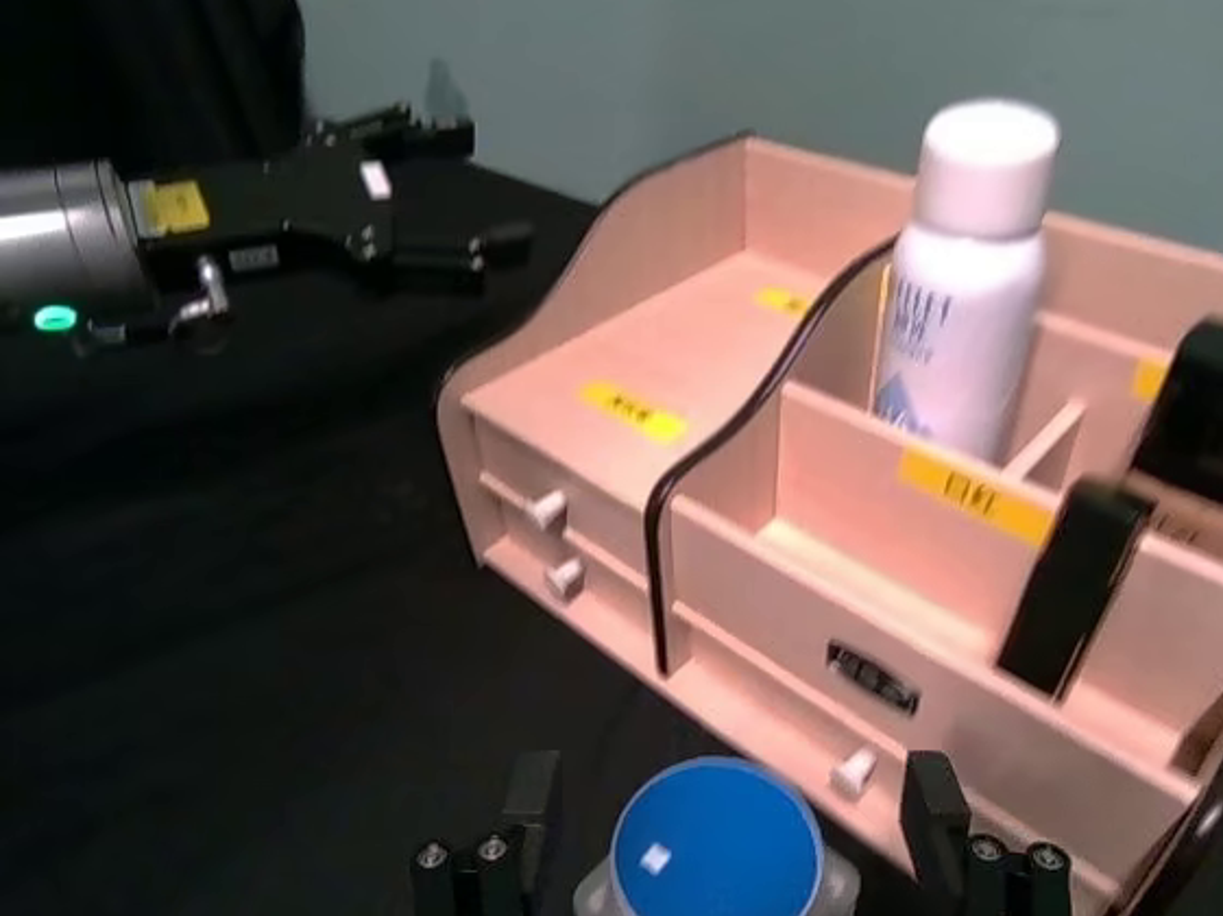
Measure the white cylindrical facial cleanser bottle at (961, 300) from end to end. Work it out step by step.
Real size ≈ 9.9 cm
Opposite edges: (937, 442), (996, 100)
Size in the image = √((996 − 937)² + (442 − 100)²) = 347 px
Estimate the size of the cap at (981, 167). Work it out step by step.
Real size ≈ 3.4 cm
Opposite edges: (920, 158), (1049, 177)
Size in the image = √((1049 − 920)² + (177 − 158)²) = 130 px
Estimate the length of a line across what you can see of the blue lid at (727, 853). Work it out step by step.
Real size ≈ 5.3 cm
Opposite edges: (613, 853), (822, 853)
Size in the image = 822 − 613 = 209 px
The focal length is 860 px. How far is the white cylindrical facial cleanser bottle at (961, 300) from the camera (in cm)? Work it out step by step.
Distance = focal length × real size / size in the image = 860 × 9.9 / 347 = 24.5 cm
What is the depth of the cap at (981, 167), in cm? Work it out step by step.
Distance = focal length × real size / size in the image = 860 × 3.4 / 130 = 22.5 cm
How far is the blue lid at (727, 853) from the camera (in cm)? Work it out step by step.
Distance = focal length × real size / size in the image = 860 × 5.3 / 209 = 21.8 cm
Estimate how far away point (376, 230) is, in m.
0.347
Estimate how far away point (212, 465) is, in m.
0.441
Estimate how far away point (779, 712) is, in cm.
29.7
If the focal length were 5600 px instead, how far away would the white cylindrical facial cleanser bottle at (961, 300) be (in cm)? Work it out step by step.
Distance = focal length × real size / size in the image = 5600 × 9.9 / 347 = 159.8 cm
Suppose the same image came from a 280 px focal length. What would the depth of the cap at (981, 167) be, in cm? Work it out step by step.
Distance = focal length × real size / size in the image = 280 × 3.4 / 130 = 7.3 cm
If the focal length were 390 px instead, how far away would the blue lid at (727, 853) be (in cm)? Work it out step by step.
Distance = focal length × real size / size in the image = 390 × 5.3 / 209 = 9.9 cm
